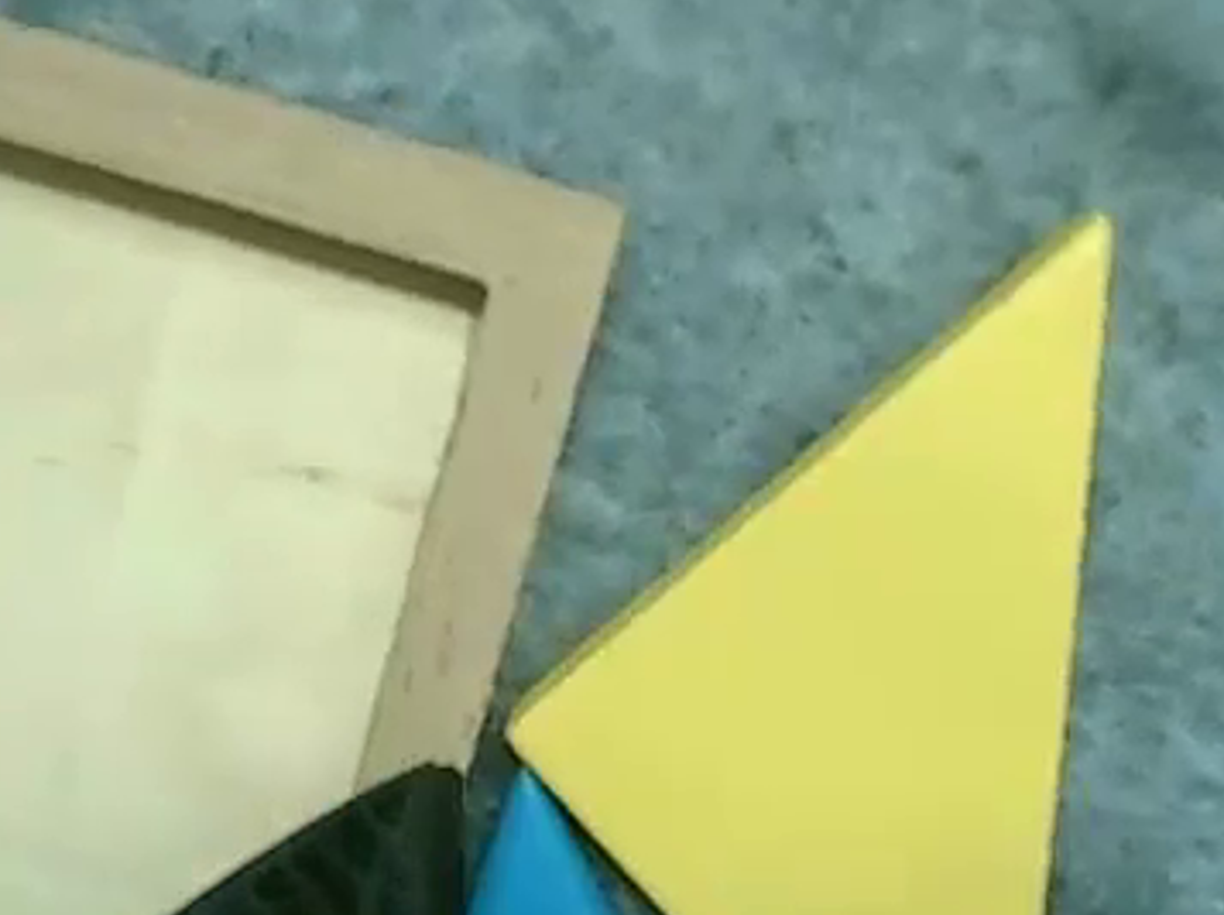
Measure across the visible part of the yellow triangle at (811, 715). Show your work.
True span ≈ 4.5 cm
Edges: (540, 686), (1062, 742)
Span in the image = √((1062 − 540)² + (742 − 686)²) = 525 px
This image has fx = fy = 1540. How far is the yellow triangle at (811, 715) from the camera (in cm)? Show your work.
Depth = focal length × true span ÷ span in the image = 1540 × 4.5 ÷ 525 = 13.2 cm
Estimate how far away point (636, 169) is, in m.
0.135
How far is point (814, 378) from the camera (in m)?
0.137
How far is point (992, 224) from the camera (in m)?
0.135
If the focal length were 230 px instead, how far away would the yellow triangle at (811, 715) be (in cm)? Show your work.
Depth = focal length × true span ÷ span in the image = 230 × 4.5 ÷ 525 = 2.0 cm
